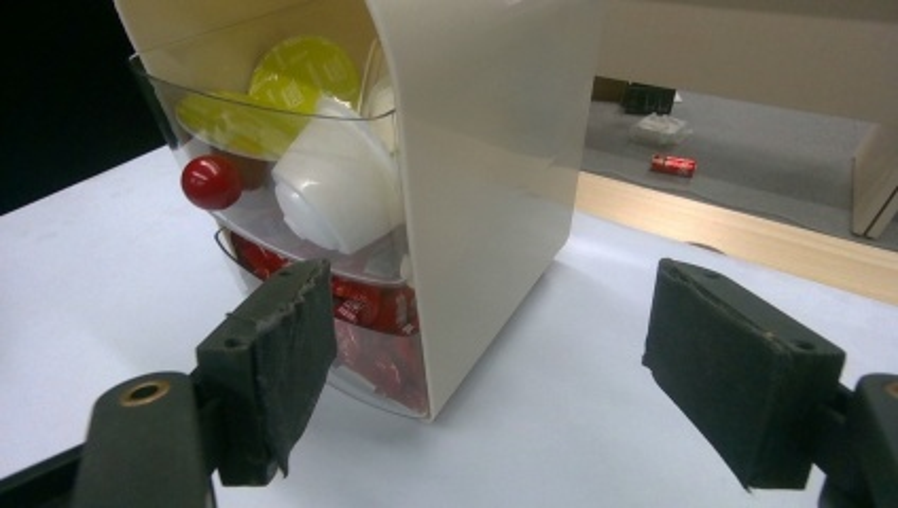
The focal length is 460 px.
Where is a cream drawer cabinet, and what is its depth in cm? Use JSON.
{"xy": [481, 159], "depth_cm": 16.0}
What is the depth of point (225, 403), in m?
0.066
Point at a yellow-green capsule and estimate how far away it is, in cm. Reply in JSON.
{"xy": [301, 64], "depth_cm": 20.9}
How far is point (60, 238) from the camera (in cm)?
36.3
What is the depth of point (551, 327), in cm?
27.1
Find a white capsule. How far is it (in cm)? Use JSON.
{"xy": [342, 195], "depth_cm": 14.3}
